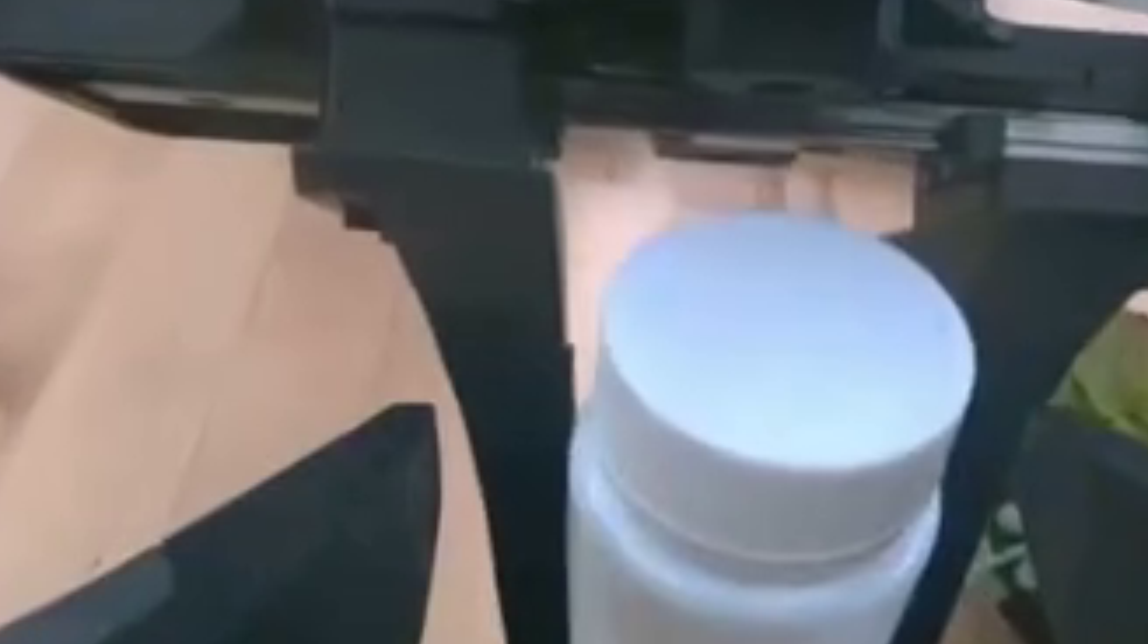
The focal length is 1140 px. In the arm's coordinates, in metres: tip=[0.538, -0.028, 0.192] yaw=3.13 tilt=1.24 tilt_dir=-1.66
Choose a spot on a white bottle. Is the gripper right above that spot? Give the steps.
White bottle: at (782, 383)
Spot straight below the gripper: (733, 495)
Offset right in the image ≈ 0.002 m
Offset up in the image ≈ 0.004 m
Image right, in the arm's axes = (cos(yaw), sin(yaw)) = (cos(3.13), sin(3.13)) = (-1.000, 0.012)
Image up, in the arm's axes = (-sin(yaw), cos(yaw)) = (-0.012, -1.000)
Move = offset right × image right + offset up × image up = 0.002 × (-1.000, 0.012) + 0.004 × (-0.012, -1.000) = (-0.002, -0.004) m
New position = tip + move = (0.538, -0.028) + (-0.002, -0.004) = (0.536, -0.032) m
Length of the move = √((-0.002)² + (-0.004)²) = 0.004 m
Lined up (within 0.02 m)? 0.004 < 0.02, so yes
